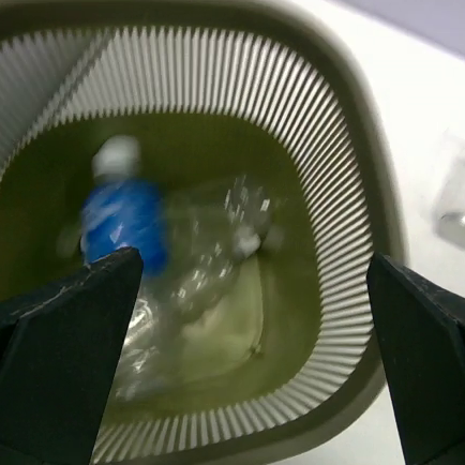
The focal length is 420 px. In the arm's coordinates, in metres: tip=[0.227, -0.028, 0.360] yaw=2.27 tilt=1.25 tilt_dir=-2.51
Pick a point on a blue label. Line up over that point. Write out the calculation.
Blue label: pixel (121, 212)
Spot straight below the gripper: (203, 334)
Error right in the picture: about -0.082 m
Error up in the picture: about 0.090 m
Picture right, in the arm's axes = (cos(yaw), sin(yaw)) = (cos(2.27), sin(2.27)) = (-0.644, 0.765)
Picture up, in the arm's axes = (-sin(yaw), cos(yaw)) = (-0.765, -0.644)
Move = error right * picture right + error up * picture up = -0.082 * (-0.644, 0.765) + 0.090 * (-0.765, -0.644) = (-0.016, -0.121) m
Target = tip + move = (0.227, -0.028) + (-0.016, -0.121) = (0.211, -0.149) m
Length of the move = sqrt((-0.016)^2 + (-0.121)^2) = 0.122 m
Lined up before the move (within 0.02 m)? 0.122 >= 0.02, so no
